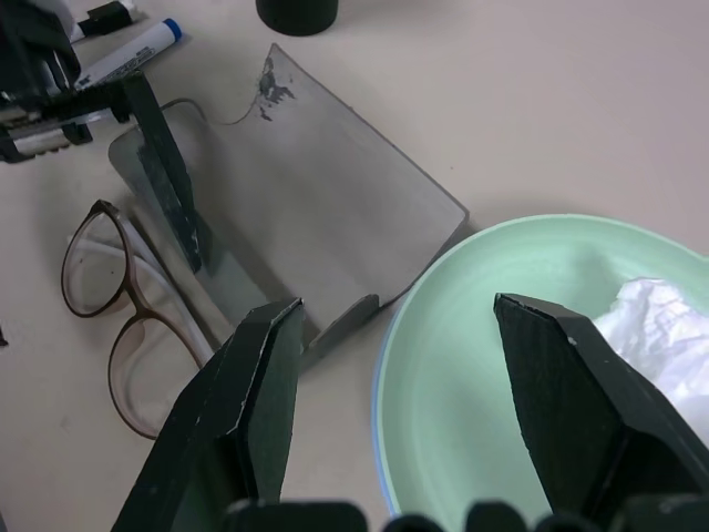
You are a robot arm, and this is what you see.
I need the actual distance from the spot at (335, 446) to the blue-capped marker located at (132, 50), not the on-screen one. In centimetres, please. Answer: 25.3 cm
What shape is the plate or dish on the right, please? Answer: It looks round.
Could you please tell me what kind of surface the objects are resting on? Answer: They are resting on a plain, pale, smooth surface.
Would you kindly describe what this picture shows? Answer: The picture shows a pair of glasses, a grey bent-looking object, some markers and a light green dish holding something white and crumpled, with dark gripper fingers in the foreground.
